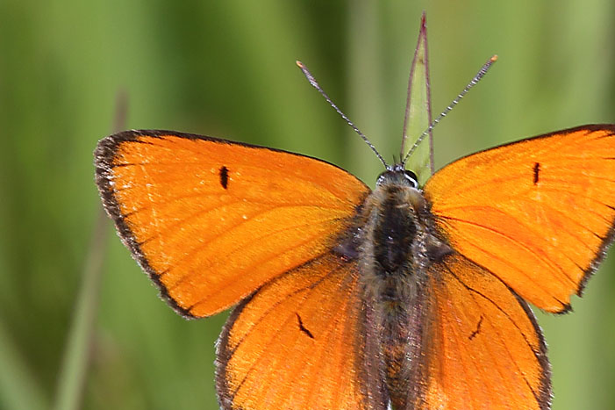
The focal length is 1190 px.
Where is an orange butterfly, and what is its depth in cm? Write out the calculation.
Pixel: (375, 278)
Edge pixels: (134, 256), (582, 287)
Size in the image = sqrt((582 - 134)^2 + (287 - 256)^2) = 449 px
Real size ≈ 2.9 cm
Depth = focal length * real size / size in the image = 1190 * 2.9 / 449 = 7.7 cm
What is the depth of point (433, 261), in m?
0.082
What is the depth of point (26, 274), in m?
0.103
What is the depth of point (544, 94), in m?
0.090
